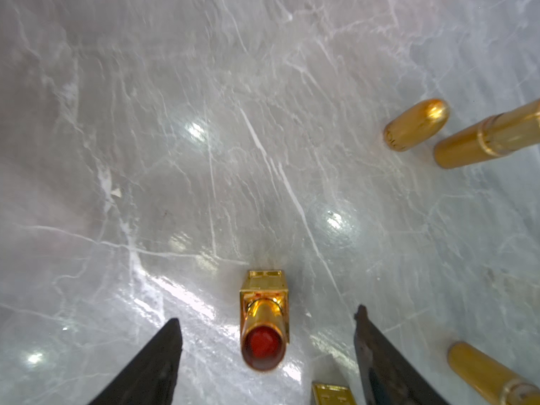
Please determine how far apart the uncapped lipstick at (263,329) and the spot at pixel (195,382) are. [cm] 8.8
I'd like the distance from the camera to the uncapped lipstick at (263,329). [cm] 8.9
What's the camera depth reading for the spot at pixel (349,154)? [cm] 15.1
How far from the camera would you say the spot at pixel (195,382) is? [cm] 14.4
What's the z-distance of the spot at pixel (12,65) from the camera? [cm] 15.3
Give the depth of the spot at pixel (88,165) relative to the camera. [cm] 15.0
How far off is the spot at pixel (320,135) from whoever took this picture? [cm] 15.1
